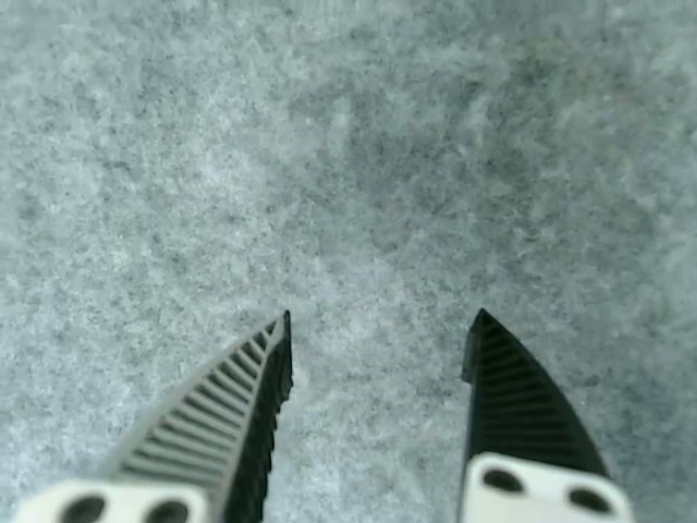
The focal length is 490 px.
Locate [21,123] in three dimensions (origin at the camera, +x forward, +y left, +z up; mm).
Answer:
(145, 94, 42)

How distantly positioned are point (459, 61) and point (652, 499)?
143 millimetres

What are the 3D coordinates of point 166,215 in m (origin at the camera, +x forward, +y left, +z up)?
(0.148, 0.052, 0.015)

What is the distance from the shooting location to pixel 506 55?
12.9cm

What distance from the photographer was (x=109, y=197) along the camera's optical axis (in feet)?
0.486

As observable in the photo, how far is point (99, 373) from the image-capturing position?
0.532 feet

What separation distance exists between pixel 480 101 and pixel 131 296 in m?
0.118

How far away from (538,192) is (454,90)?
0.118 ft

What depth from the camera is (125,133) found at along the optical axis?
0.143 meters

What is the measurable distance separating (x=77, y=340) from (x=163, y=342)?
29 mm

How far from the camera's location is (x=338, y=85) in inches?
5.31

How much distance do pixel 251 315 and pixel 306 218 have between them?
1.39 inches

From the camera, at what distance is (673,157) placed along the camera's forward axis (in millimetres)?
130

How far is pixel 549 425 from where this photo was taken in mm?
90

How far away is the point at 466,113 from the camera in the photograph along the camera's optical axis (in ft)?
0.438

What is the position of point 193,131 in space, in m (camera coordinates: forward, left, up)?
(0.141, 0.042, 0.038)

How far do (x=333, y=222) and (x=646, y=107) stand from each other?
0.088 meters

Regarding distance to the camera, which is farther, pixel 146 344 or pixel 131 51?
pixel 146 344

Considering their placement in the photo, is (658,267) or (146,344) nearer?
(658,267)

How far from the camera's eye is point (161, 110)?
0.141 metres
